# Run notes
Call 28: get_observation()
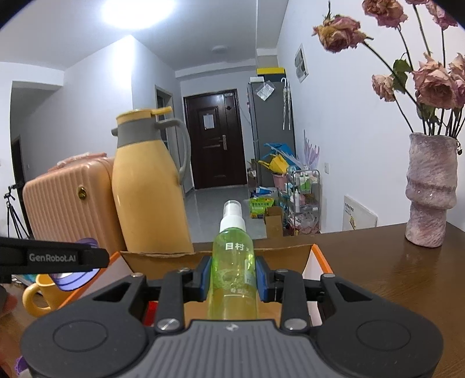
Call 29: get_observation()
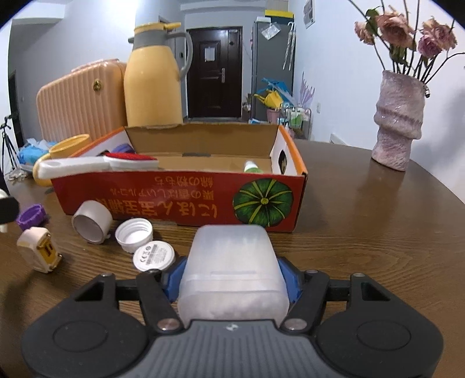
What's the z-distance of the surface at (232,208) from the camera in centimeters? 22 cm
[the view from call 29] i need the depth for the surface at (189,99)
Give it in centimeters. 418 cm
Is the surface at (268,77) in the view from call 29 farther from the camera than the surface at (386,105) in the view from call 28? yes
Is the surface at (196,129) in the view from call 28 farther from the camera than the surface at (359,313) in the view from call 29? yes
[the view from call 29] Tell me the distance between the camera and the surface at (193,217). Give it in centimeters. 23 cm
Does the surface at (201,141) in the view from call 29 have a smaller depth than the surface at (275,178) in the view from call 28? yes
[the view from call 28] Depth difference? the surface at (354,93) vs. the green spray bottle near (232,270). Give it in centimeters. 81 cm
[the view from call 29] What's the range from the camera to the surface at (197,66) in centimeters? 379 cm
